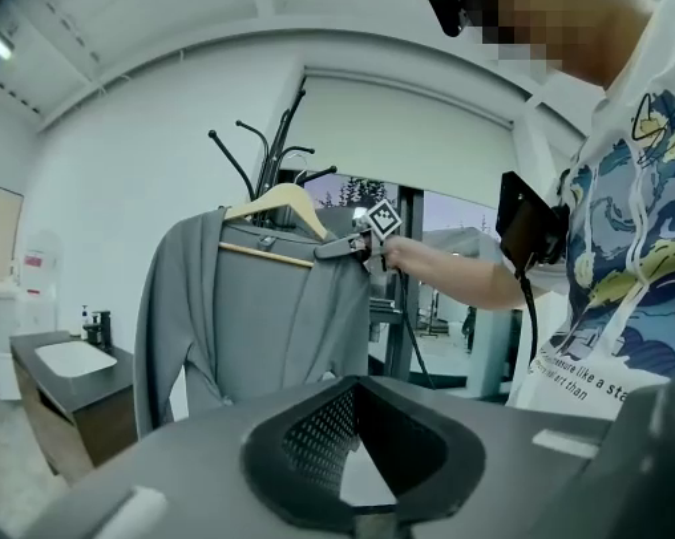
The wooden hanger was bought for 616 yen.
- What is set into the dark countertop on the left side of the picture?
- A white sink basin
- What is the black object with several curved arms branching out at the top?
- A coat rack
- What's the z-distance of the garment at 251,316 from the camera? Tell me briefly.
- That's 42.5 centimeters.
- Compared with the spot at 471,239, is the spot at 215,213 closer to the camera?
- yes
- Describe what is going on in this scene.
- A person on the right is reaching out toward a grey cardigan on a wooden hanger, using a handheld device with a square black-and-white marker on it. Behind the cardigan are a dark coat stand and a window with a partly lowered blind. A counter with a sink is off to the left in the white-walled room.
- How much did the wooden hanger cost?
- 616 yen
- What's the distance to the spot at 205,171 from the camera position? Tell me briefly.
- It's about 78.8 centimeters away.
